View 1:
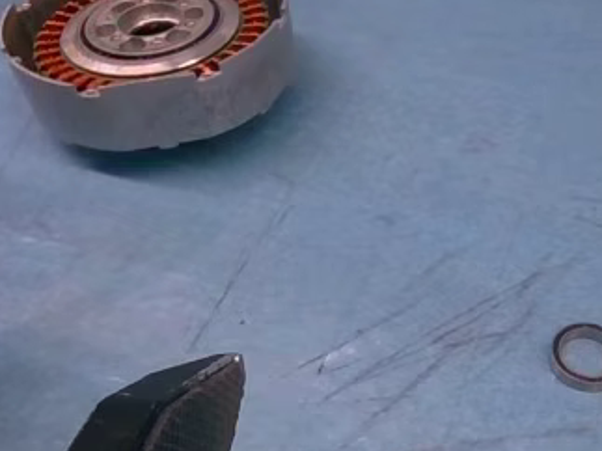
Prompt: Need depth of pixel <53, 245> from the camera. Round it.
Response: Approx. 24 centimetres

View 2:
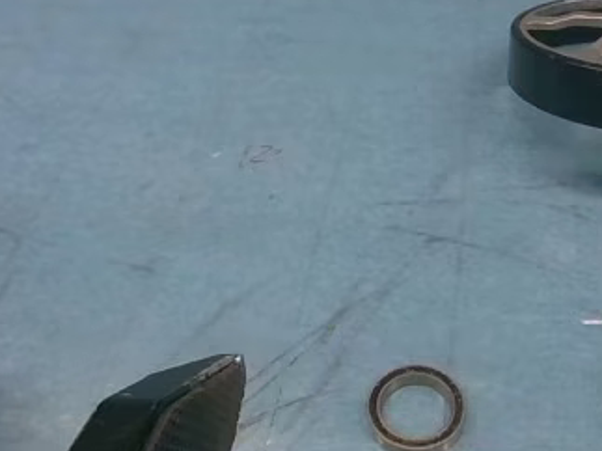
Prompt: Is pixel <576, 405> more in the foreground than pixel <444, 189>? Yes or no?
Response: Yes

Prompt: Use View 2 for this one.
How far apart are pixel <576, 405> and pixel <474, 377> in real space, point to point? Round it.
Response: Approx. 2 centimetres

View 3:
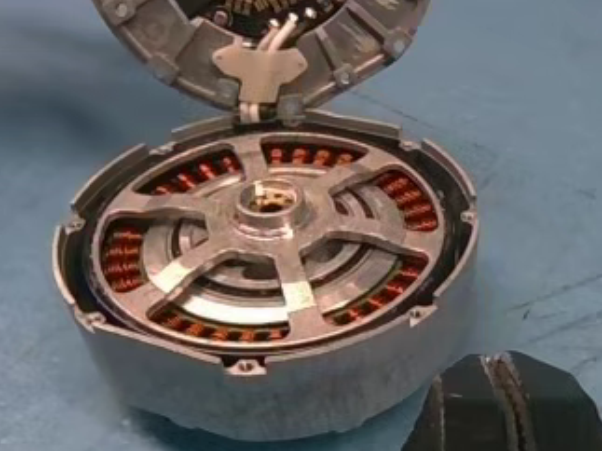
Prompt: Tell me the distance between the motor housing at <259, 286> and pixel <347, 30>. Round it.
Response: Approx. 8 centimetres

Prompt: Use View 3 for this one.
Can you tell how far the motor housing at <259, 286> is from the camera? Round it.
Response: Approx. 16 centimetres

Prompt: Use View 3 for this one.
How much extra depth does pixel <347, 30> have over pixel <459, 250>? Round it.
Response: Approx. 4 centimetres

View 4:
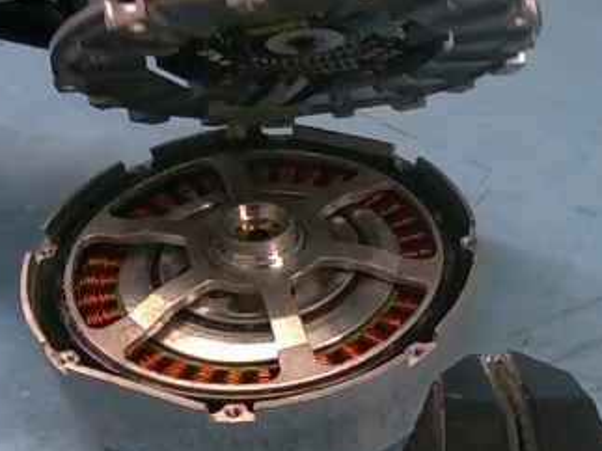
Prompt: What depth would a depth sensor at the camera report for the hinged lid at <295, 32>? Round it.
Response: Approx. 12 centimetres

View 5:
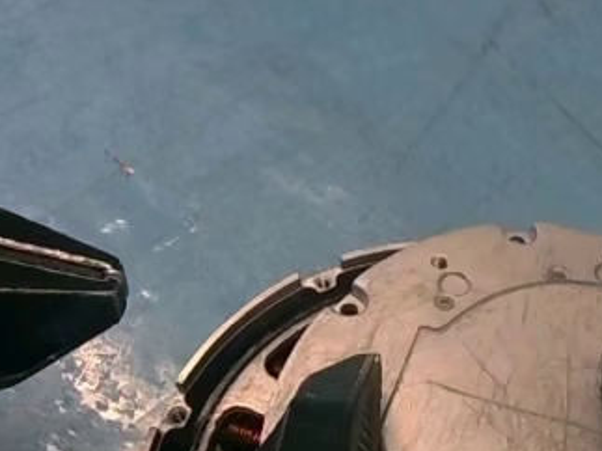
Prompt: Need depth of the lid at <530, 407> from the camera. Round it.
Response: Approx. 9 centimetres

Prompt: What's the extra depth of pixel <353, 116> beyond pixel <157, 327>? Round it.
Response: Approx. 4 centimetres

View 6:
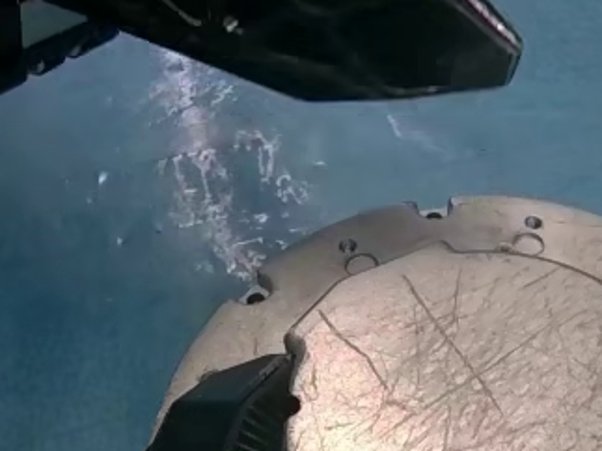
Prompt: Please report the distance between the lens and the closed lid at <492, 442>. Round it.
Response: Approx. 9 centimetres

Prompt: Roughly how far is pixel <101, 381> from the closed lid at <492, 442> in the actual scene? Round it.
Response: Approx. 10 centimetres

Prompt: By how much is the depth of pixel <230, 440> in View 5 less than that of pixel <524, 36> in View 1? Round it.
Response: 20 centimetres

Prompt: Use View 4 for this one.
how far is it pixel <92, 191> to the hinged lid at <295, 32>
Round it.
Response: Approx. 8 centimetres

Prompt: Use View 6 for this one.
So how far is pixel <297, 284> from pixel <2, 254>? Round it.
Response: Approx. 10 centimetres

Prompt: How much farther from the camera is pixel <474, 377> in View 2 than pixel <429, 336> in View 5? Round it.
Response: 6 centimetres

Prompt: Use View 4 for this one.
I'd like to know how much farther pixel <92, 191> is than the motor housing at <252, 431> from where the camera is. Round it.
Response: Approx. 5 centimetres

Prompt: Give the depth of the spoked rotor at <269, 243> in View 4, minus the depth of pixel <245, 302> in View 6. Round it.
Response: 4 centimetres

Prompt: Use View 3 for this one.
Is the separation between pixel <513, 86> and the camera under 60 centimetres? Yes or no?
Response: Yes

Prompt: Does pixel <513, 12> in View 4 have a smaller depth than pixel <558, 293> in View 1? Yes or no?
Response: Yes

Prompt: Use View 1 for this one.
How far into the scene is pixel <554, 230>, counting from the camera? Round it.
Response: Approx. 23 centimetres

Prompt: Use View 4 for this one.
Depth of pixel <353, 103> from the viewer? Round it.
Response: Approx. 17 centimetres

